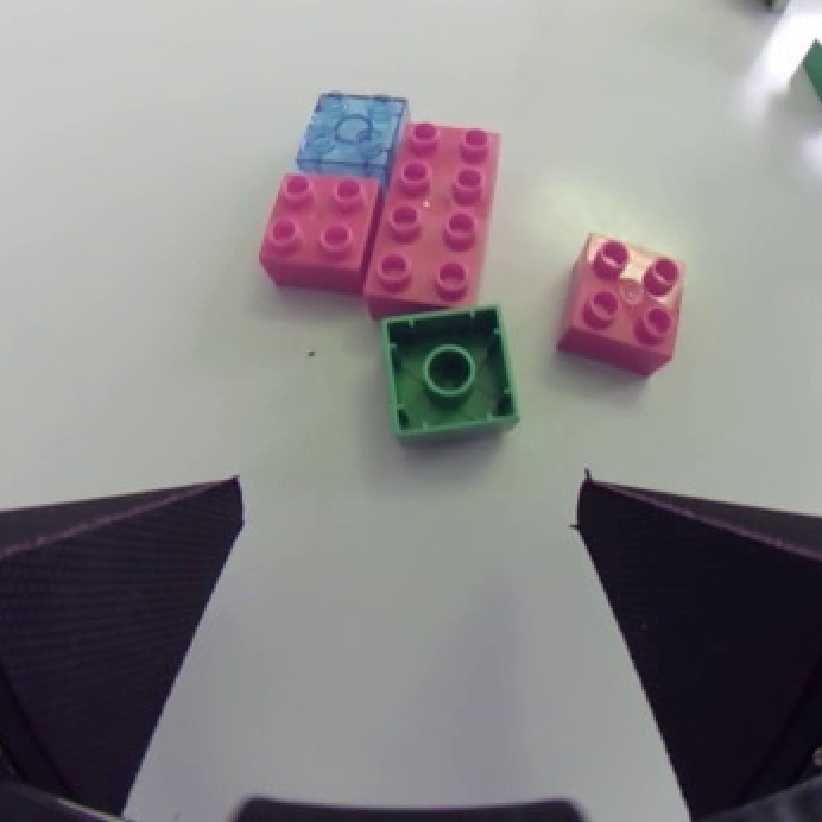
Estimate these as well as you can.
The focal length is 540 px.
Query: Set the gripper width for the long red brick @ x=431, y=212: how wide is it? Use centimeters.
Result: 3.0
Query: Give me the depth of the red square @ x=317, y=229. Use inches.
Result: 6.1
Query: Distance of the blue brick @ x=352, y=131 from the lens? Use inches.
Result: 6.5
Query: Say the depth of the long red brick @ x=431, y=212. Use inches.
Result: 6.0
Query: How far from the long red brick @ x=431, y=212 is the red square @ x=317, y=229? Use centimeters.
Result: 3.4
